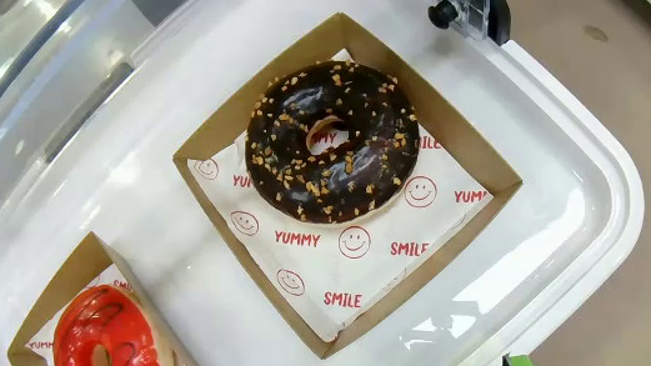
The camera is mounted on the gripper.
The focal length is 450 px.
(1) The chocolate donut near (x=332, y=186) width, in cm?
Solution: 8.8 centimetres
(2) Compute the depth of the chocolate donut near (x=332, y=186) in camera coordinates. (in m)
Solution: 0.213 metres
